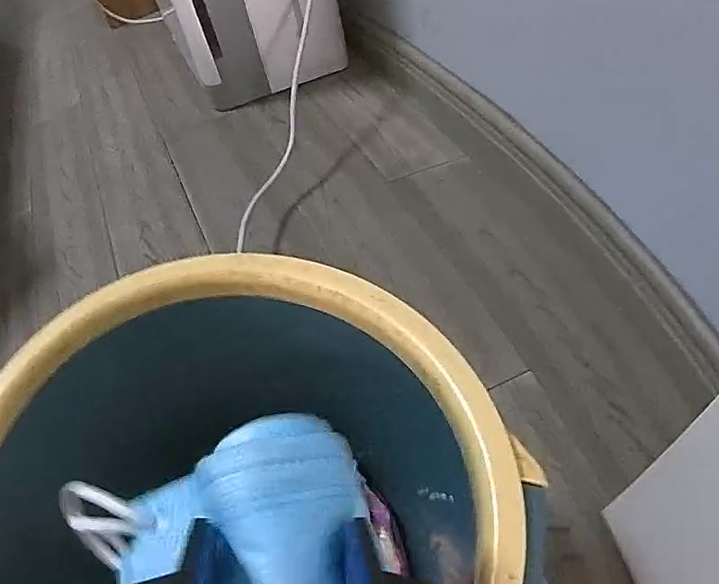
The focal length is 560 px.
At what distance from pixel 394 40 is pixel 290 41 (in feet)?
0.517

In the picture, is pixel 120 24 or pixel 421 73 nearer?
pixel 421 73

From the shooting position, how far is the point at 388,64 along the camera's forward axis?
839mm

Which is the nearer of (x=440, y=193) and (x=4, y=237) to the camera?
(x=440, y=193)

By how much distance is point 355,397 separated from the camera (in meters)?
0.296

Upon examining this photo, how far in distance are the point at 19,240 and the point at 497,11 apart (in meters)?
0.720

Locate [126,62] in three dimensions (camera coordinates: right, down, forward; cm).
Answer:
(-47.0, -51.6, 104.8)

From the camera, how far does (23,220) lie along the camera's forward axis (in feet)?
2.478

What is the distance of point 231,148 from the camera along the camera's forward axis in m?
0.776

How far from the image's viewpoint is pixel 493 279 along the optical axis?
1.902 feet

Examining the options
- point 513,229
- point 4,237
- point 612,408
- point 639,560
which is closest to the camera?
point 639,560

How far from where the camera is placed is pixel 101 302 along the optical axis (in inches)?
10.04

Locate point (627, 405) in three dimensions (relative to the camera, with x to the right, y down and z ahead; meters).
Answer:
(0.257, 0.094, 0.475)

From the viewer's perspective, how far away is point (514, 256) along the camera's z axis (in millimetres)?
596

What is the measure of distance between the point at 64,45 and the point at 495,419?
1.490 meters

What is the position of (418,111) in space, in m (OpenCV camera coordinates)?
(0.091, -0.267, 0.783)

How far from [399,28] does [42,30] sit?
48.90 inches

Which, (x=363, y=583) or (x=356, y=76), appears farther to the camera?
(x=356, y=76)

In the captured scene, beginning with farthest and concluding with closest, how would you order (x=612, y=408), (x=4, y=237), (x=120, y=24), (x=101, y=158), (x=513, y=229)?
1. (x=120, y=24)
2. (x=101, y=158)
3. (x=4, y=237)
4. (x=513, y=229)
5. (x=612, y=408)

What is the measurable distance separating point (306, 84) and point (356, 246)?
1.265 ft

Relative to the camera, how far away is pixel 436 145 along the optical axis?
2.386 ft

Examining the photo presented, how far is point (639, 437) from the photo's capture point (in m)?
0.455

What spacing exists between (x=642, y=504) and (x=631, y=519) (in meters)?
0.031
